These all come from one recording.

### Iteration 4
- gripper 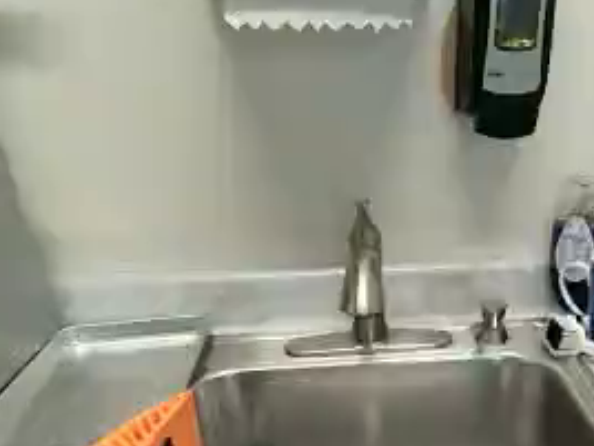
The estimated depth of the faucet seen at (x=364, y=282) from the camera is 56.8 cm.
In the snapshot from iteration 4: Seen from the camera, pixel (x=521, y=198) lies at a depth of 82.8 cm.
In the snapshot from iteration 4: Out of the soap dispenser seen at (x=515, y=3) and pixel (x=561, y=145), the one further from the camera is pixel (x=561, y=145).

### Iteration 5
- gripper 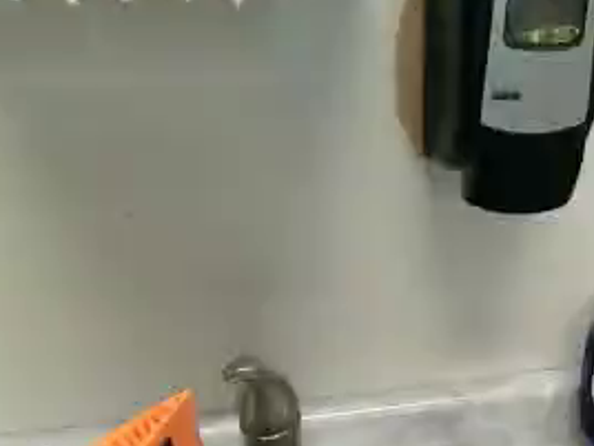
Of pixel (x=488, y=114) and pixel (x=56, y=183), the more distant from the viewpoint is pixel (x=56, y=183).
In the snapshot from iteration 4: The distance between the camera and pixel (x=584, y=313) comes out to 75.0 cm.
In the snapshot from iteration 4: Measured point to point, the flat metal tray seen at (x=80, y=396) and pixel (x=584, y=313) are 73.6 cm apart.
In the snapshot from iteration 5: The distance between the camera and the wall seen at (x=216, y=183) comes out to 46.6 cm.
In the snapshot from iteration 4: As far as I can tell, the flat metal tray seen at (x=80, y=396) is 76.2 cm from the camera.
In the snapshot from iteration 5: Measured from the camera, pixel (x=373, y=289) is 49.7 cm away.
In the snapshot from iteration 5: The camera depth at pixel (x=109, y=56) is 43.7 cm.
